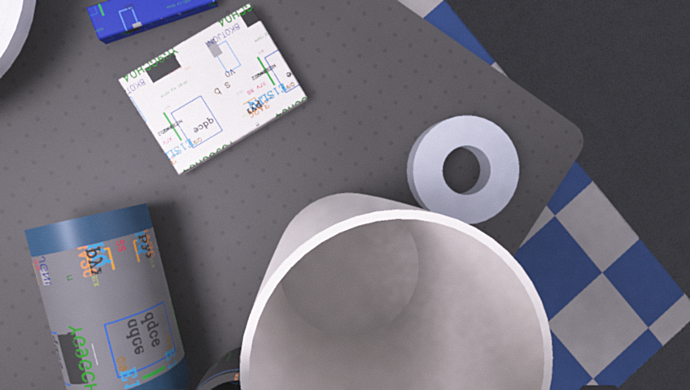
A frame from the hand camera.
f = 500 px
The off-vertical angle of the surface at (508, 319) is 0°.
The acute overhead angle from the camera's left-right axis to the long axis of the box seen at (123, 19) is 20°.
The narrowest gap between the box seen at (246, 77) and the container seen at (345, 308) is 5.9 cm.
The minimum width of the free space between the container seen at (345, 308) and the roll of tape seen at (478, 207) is 1.4 cm.
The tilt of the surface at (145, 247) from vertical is 19°.
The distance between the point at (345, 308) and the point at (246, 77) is 16.2 cm.
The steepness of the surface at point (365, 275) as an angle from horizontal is 0°.
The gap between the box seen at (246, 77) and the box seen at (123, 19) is 1.2 cm.
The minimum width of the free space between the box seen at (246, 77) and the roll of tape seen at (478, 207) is 7.7 cm.
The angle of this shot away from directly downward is 6°.
